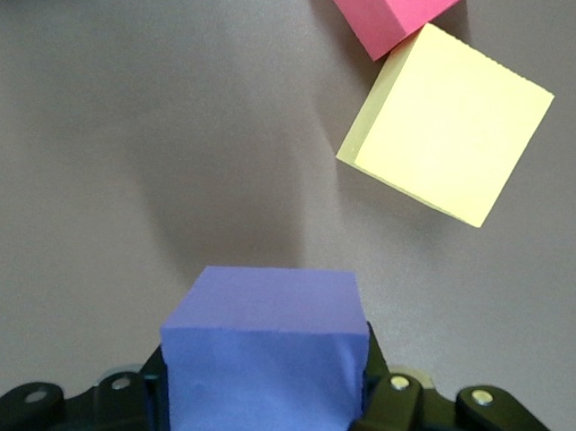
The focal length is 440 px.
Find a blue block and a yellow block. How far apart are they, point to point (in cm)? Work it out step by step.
Blue block: pixel (267, 345), depth ≈ 12.2 cm
Yellow block: pixel (447, 121), depth ≈ 17.7 cm
Difference across the image ≈ 9.8 cm
Depth difference = 17.7 - 12.2 = 5.5 cm
Straight-line distance = √(difference across the image² + depth difference²) = √(9.8² + 5.5²) = 11.2 cm
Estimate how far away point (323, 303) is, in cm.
14.2
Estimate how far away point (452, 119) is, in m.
0.177
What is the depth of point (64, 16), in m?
0.220
